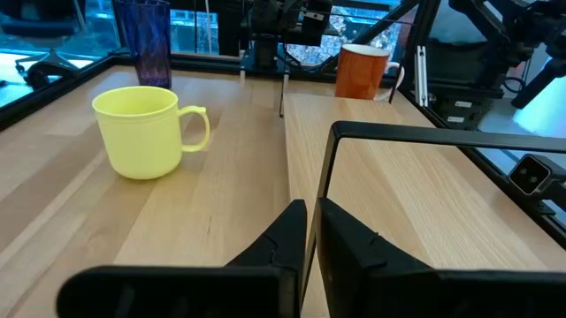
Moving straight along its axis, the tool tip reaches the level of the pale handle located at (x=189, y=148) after 27.7 cm.
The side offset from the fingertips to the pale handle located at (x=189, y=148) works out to 14.2 cm left.
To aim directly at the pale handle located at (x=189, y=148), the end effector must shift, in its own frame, down.
